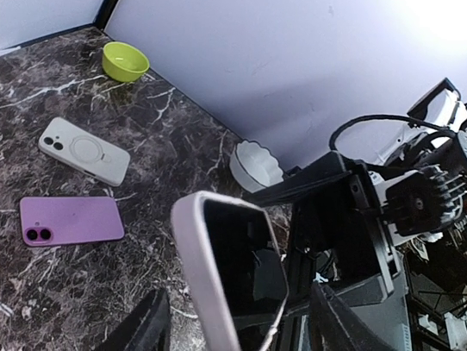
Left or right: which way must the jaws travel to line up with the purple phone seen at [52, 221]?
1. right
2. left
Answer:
2.
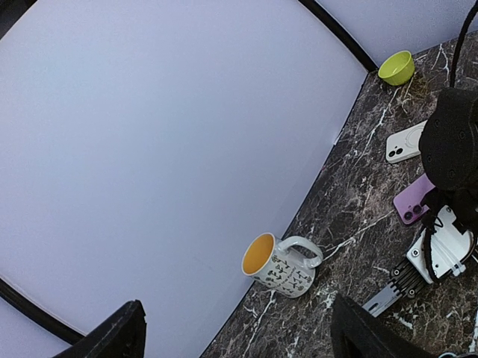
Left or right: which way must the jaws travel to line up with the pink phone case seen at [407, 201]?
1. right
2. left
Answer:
1.
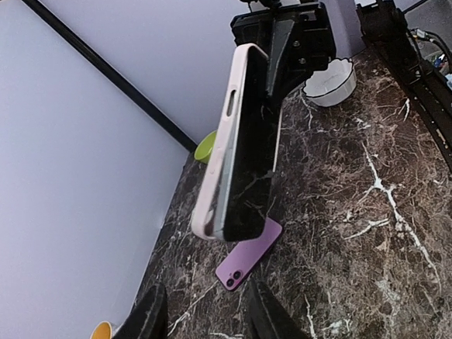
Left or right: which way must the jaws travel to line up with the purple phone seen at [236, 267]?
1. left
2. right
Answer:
2.
